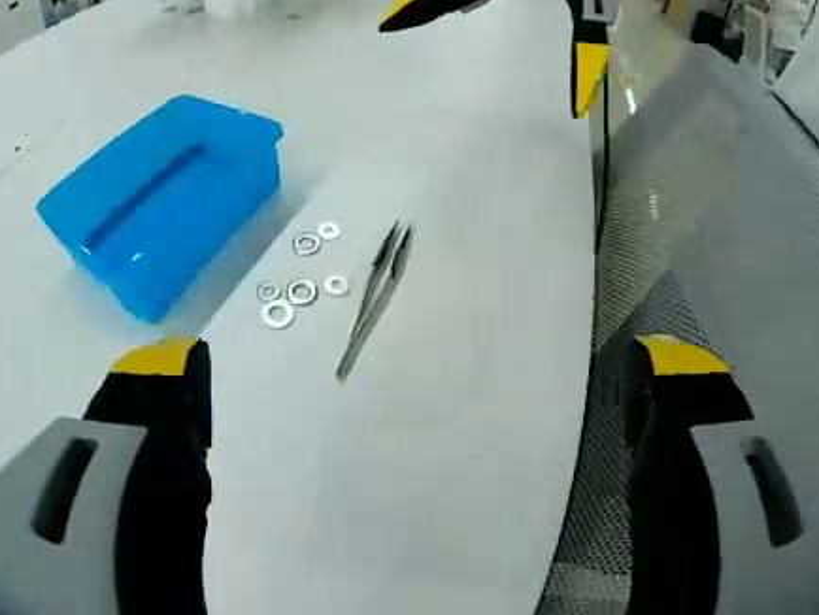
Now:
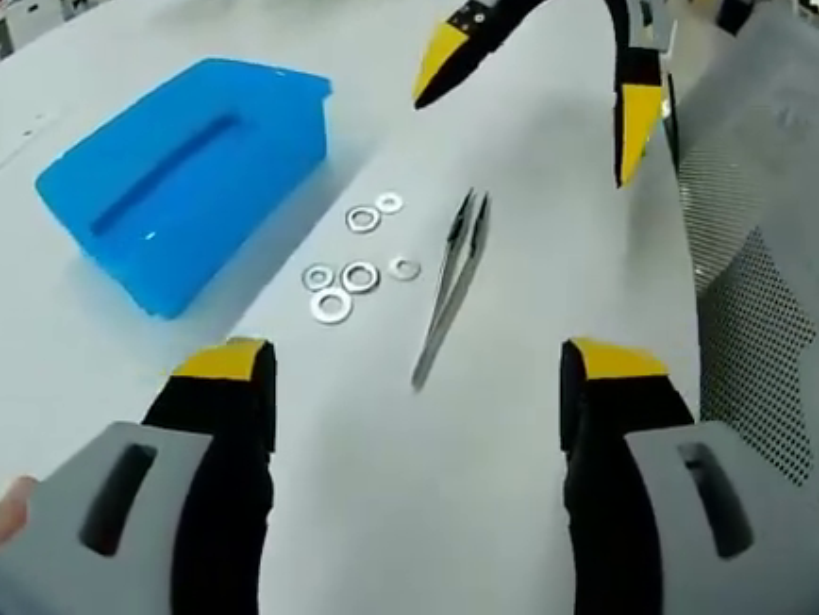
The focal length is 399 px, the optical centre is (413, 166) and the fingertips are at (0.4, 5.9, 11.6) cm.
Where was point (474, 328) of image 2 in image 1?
[395, 336]
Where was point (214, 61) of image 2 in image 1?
[186, 98]
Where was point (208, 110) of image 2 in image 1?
[181, 142]
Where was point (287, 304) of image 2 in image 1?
[243, 312]
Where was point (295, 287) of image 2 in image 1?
[250, 299]
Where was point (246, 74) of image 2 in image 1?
[213, 113]
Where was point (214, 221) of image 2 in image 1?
[189, 245]
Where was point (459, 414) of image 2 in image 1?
[380, 407]
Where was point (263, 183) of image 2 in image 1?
[227, 213]
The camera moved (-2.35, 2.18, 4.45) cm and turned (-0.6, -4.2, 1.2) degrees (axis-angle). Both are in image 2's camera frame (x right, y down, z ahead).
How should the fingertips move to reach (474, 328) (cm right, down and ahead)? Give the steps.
In image 1: (395, 336)
Lens distortion: too large to triangulate
Depth by eye ~ 16.9 cm
Right of the camera ~ 2.8 cm
Down from the camera ~ 7.4 cm
From the fingertips = (right, down, depth) - fingertips = (2.8, 7.4, 16.9) - (0.4, 5.9, 11.6) = (2.4, 1.5, 5.3) cm
Is that point where the fingertips would close? no
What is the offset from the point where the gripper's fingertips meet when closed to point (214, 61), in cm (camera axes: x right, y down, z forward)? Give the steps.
In image 1: (186, 98)
Lens distortion: too large to triangulate
Depth by eye ~ 26.9 cm
Right of the camera ~ -15.2 cm
Down from the camera ~ -8.0 cm
From the fingertips = (right, down, depth) - fingertips = (-15.2, -8.0, 26.9) - (0.4, 5.9, 11.6) = (-15.6, -13.9, 15.3) cm
Is that point where the fingertips would close? no
